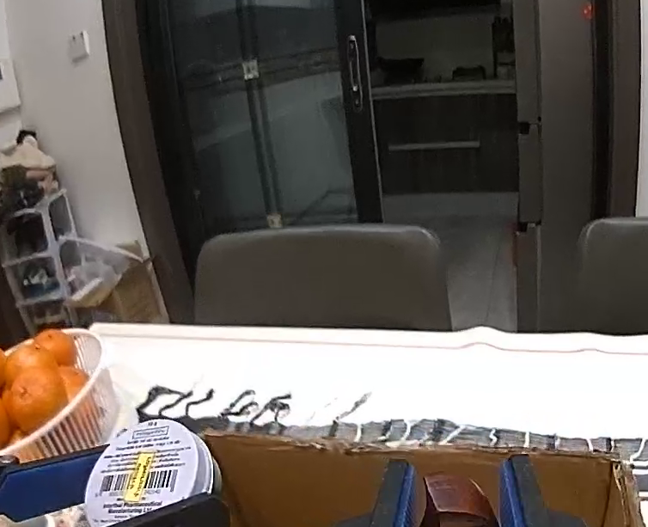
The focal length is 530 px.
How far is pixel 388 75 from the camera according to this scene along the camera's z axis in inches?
136.15

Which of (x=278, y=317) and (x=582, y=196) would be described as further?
(x=582, y=196)

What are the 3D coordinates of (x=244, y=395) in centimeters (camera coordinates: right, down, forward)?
(-9.3, 14.4, 58.4)

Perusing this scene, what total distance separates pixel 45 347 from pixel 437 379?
480 millimetres

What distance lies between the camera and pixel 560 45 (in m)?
1.33

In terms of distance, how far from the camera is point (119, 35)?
155.6cm

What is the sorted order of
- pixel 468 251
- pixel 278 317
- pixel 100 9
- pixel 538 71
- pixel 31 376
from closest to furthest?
pixel 31 376, pixel 278 317, pixel 538 71, pixel 100 9, pixel 468 251

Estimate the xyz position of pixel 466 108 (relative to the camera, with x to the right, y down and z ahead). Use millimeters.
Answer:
(849, -992, 3160)

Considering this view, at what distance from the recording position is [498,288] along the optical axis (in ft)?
7.16

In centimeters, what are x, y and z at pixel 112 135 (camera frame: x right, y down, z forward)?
(-74.8, -45.0, 170.1)

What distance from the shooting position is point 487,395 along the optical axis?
1.633ft

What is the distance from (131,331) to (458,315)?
4.942ft

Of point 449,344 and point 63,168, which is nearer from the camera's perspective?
point 449,344

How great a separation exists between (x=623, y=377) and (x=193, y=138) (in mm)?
1577

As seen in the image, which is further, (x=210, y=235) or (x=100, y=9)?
(x=210, y=235)

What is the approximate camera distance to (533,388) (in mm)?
492

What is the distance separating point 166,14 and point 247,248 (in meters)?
1.25

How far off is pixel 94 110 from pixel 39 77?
33.1cm

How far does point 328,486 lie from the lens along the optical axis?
0.904ft

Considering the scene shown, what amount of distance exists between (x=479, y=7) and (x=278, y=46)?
2.18 metres

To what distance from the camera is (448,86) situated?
3114mm

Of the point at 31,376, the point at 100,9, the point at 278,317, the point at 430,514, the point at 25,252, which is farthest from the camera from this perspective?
the point at 25,252

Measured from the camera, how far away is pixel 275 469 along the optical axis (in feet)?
0.93
